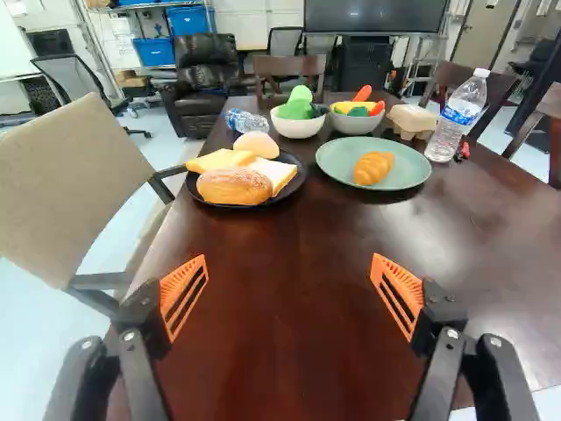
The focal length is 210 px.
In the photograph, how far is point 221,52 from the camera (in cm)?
237.7

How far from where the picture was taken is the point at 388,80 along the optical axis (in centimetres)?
335.7

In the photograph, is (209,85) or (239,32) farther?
(239,32)

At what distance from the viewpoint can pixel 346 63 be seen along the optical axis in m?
2.898

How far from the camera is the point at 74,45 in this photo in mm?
2954

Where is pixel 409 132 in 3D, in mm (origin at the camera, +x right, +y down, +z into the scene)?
(340, -240, 584)

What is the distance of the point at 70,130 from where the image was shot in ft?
1.596

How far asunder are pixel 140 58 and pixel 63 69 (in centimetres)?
128.8

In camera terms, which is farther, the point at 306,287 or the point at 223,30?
the point at 223,30

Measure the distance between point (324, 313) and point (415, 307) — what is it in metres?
0.137

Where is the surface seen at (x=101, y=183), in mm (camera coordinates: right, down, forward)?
(-486, -88, 536)

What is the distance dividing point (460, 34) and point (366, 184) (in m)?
4.956

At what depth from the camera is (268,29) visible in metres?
3.210

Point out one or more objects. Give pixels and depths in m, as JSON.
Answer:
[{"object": "round bun", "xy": [256, 145], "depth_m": 0.489}, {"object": "green plate", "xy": [333, 160], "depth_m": 0.506}, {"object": "beige chair", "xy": [74, 188], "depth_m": 0.471}, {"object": "black plate", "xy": [300, 181], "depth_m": 0.429}, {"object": "bread roll", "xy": [234, 186], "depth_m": 0.341}, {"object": "white bowl", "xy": [298, 127], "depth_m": 0.576}]

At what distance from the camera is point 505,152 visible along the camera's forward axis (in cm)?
70.4

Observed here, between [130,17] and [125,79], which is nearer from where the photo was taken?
[130,17]

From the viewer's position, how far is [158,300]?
0.112 metres

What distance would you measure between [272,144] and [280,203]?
182mm
